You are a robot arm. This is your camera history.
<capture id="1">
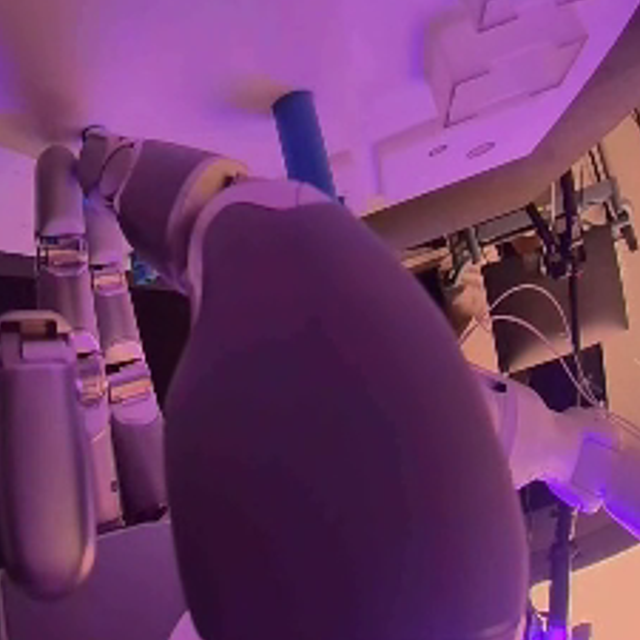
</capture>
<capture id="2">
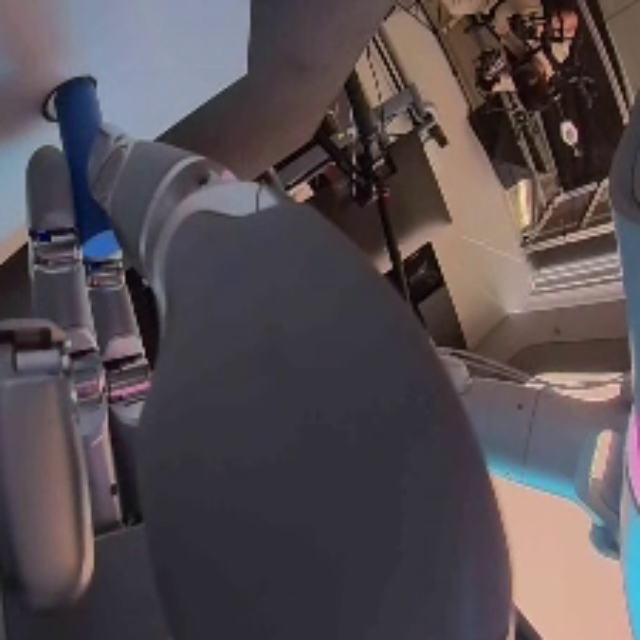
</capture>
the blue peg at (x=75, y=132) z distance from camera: 4.1 inches
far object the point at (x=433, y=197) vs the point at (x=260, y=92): the point at (x=433, y=197)
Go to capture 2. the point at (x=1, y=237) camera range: 5.8 inches
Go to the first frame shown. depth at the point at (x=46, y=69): 3.3 inches
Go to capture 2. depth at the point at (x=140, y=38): 4.3 inches
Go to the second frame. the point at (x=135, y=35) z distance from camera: 4.2 inches
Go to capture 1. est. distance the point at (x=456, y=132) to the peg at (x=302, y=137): 5.2 inches
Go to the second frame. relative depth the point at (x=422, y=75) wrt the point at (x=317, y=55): 109.1 inches
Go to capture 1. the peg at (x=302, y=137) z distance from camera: 5.4 inches
